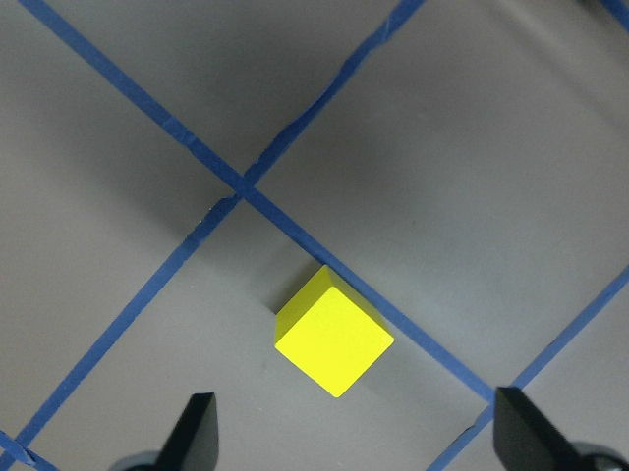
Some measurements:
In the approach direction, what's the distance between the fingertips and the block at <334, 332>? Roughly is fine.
~9 cm.
